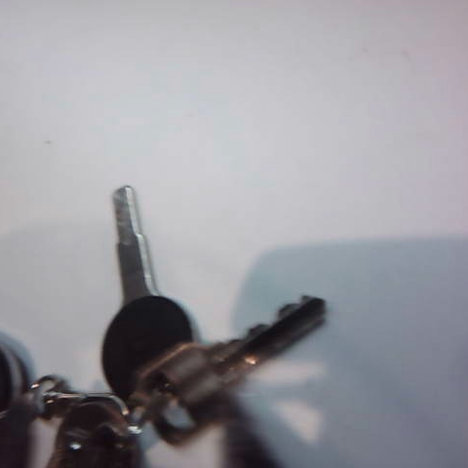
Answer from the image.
[INFO] the keys near (175, 374) ahead of fingertips along the tool axis (centimetres): 1.1
[INFO] the keys near (175, 374) side-to-side offset from the fingertips (centimetres): 1.0 to the right
